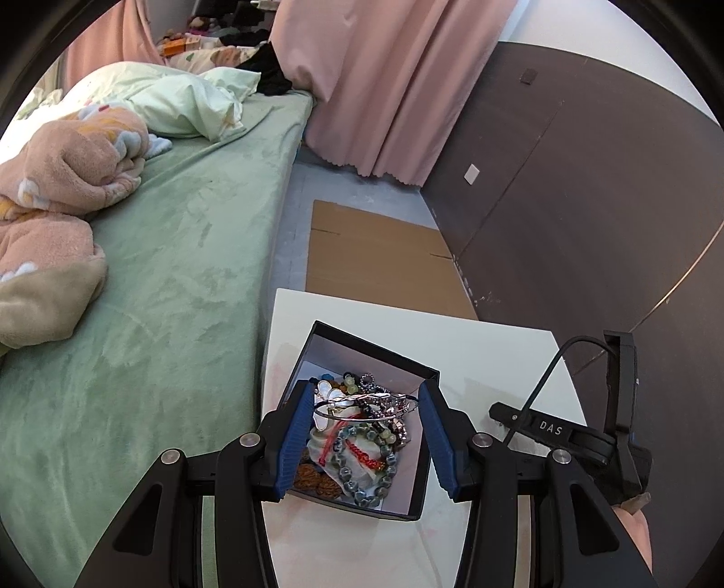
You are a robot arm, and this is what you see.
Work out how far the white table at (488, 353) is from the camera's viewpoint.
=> Somewhere near 32.4 cm.
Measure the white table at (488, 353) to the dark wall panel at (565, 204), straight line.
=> Roughly 73.0 cm.
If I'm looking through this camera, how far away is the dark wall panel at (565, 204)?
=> Around 67.5 cm.
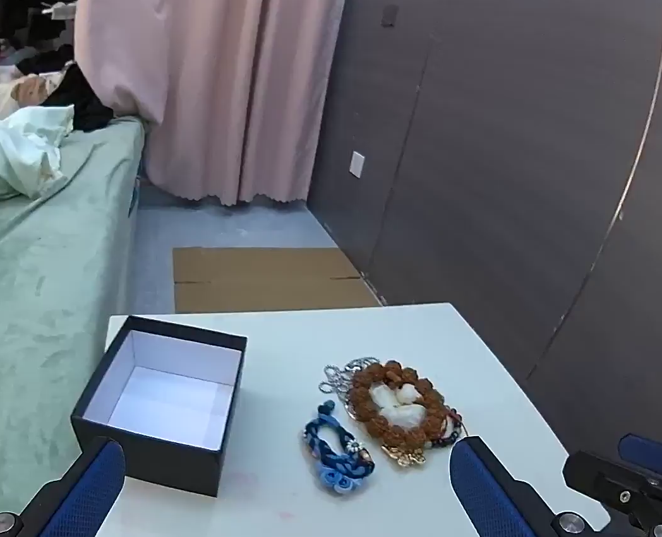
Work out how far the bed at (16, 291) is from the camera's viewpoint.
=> Somewhere near 35.9 cm.
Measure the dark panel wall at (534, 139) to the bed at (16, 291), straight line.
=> Roughly 97.0 cm.
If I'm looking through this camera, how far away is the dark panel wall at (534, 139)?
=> Around 74.9 cm.
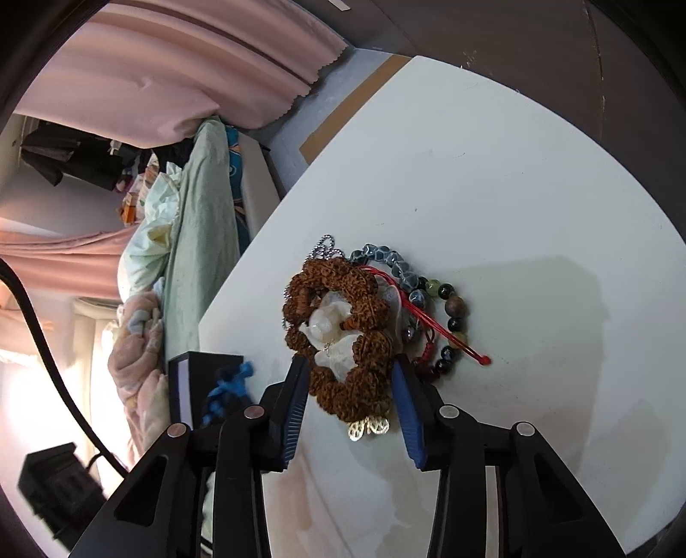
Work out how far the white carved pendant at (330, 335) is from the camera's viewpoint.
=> Somewhere near 13.8 cm.
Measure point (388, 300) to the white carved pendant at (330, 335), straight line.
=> Roughly 3.6 cm.
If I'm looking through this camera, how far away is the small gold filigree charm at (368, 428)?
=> Around 13.2 cm.
